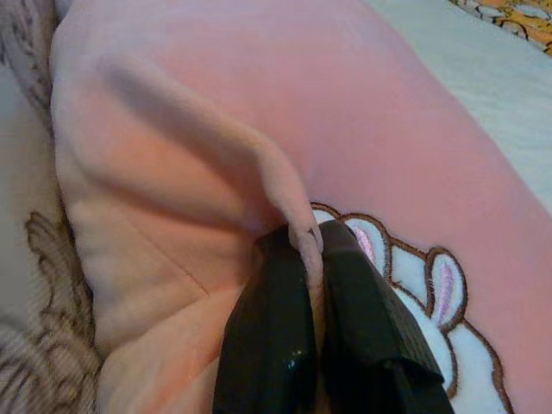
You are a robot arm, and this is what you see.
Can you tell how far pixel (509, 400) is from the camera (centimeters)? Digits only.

9.5

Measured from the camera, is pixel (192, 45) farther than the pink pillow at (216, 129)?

Yes

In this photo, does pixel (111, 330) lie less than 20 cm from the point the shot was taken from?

Yes

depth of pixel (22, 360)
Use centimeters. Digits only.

10.7

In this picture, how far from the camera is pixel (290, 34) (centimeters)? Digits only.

13.8

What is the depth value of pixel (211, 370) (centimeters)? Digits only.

8.2

